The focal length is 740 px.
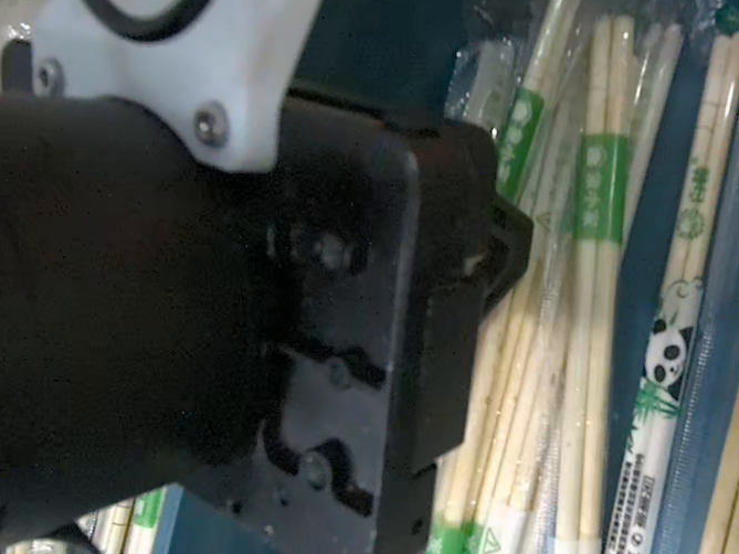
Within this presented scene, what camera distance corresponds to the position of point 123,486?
0.360ft

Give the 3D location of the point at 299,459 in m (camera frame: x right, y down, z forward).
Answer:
(-0.009, 0.027, 0.119)

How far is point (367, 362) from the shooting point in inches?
4.35

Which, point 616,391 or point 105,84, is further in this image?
point 616,391

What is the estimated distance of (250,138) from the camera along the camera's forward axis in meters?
0.106

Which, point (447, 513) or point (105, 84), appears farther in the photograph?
point (447, 513)

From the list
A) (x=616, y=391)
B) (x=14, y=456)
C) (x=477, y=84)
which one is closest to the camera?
(x=14, y=456)

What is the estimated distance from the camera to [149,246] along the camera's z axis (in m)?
0.104

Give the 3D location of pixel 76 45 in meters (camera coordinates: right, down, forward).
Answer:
(-0.038, -0.029, 0.119)

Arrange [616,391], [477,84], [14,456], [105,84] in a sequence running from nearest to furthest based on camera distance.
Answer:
[14,456]
[105,84]
[616,391]
[477,84]

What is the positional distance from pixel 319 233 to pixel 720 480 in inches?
4.54

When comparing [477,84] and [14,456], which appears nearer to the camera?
[14,456]

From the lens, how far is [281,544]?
123mm

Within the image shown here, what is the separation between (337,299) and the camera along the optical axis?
0.112 metres

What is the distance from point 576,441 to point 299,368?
9.8cm

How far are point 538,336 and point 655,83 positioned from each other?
71mm

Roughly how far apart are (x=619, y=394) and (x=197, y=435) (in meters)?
0.115

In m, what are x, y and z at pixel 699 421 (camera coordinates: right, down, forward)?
(0.083, 0.034, 0.172)

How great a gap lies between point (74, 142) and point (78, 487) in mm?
40

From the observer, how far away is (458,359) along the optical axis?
0.118m

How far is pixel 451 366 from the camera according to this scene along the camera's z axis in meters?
0.117

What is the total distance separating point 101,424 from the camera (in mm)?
102

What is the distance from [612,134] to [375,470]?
122 mm
